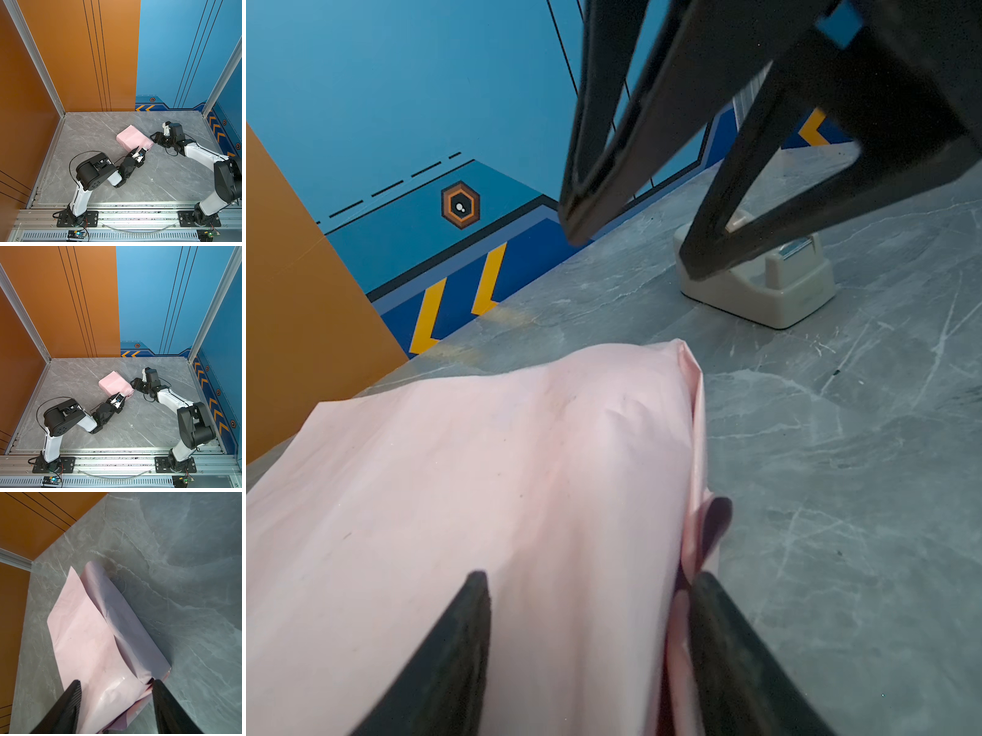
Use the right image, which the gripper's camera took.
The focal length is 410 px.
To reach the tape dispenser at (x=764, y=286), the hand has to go right.
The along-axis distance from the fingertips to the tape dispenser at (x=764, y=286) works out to 7.9 inches.
